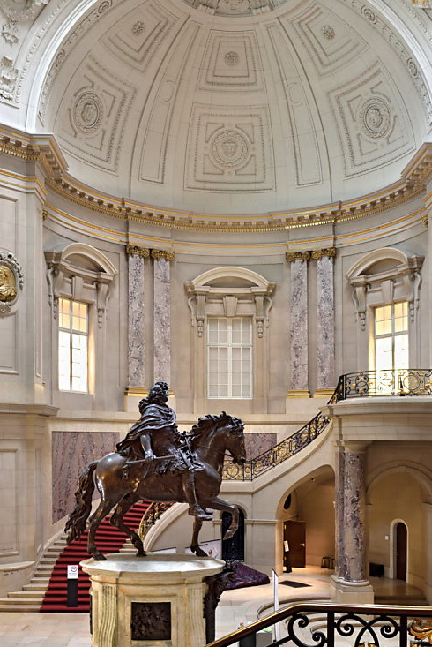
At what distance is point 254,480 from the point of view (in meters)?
19.9

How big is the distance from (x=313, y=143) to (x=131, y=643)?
18102mm

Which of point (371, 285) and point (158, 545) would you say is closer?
point (158, 545)

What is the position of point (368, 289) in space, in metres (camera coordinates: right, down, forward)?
(4.69, -1.03, 22.91)

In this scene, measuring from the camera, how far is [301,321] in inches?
944

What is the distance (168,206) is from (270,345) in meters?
5.67

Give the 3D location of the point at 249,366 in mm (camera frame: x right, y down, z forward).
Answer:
(1104, 1443, 24770)

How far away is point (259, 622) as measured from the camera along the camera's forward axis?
12.1 ft

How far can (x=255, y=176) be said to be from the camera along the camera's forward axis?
25.3 meters

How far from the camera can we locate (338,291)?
933 inches

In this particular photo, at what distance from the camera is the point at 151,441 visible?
11.2 metres

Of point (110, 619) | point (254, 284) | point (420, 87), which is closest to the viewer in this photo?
point (110, 619)

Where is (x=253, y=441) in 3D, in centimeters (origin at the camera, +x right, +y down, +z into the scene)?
(119, 376, 2357)

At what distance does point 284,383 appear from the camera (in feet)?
79.6

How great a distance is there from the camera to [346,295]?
23.5 meters

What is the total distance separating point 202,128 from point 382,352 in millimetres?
9492

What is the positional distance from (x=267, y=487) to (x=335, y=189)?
33.0 ft

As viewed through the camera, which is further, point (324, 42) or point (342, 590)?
point (324, 42)

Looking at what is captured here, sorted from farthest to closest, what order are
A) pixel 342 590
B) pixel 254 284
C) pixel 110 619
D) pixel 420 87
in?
pixel 254 284, pixel 420 87, pixel 342 590, pixel 110 619

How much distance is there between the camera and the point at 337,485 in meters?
17.4

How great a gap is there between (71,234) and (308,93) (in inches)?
346

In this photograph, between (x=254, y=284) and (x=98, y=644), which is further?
(x=254, y=284)

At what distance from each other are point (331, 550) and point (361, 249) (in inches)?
361
